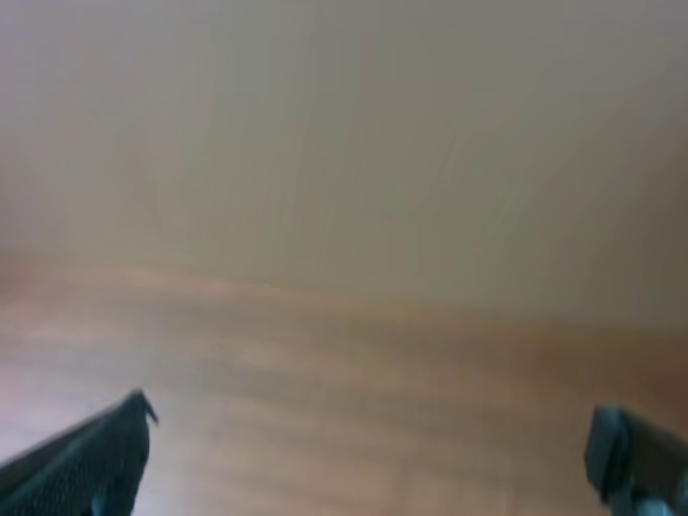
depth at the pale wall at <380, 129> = 59.1 cm
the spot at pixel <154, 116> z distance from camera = 67.3 cm
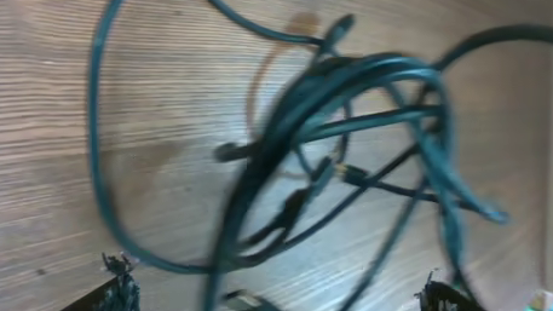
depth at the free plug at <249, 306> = 30.7 cm
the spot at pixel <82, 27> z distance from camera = 22.0 cm
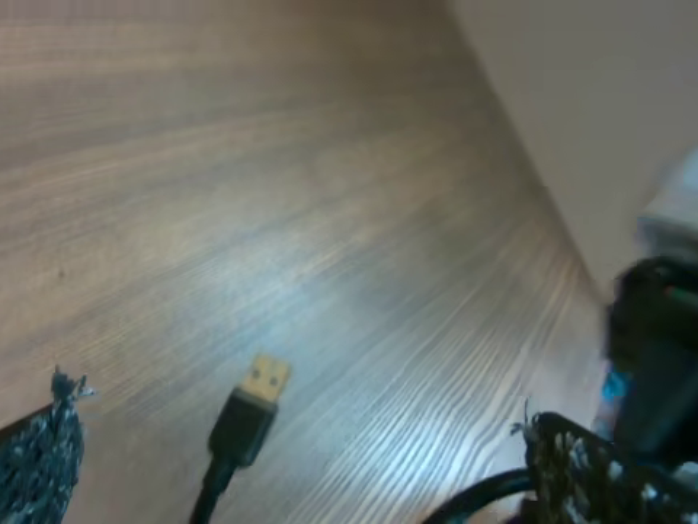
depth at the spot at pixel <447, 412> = 47.3 cm
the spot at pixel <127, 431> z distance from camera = 25.9 cm
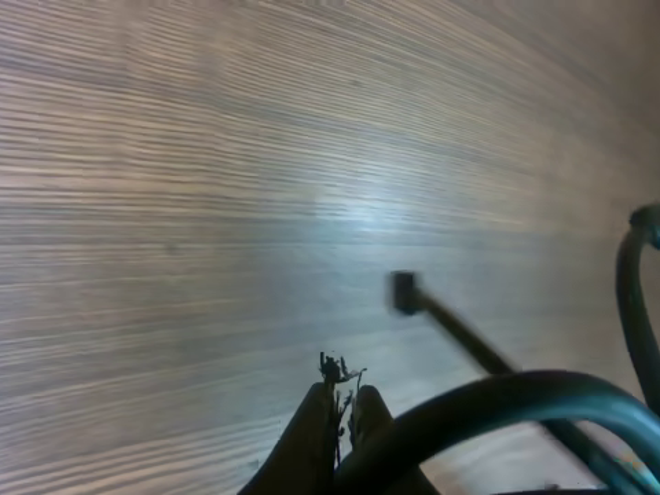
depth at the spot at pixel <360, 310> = 30.4 cm
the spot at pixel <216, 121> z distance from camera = 22.0 cm
